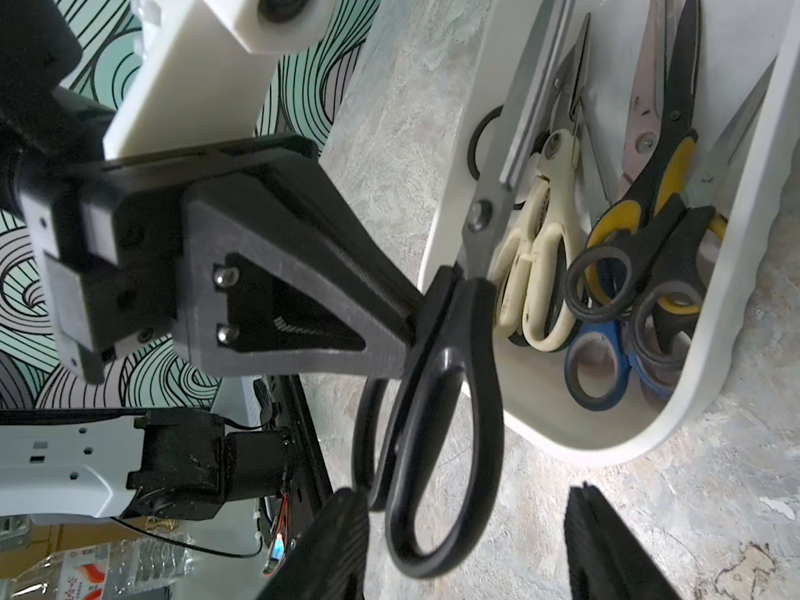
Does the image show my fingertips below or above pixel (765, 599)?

Above

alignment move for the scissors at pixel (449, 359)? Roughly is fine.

Left: 3 millimetres, up: 11 millimetres

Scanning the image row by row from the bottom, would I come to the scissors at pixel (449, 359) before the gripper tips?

No

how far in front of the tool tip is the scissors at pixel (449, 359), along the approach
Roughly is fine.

35 millimetres

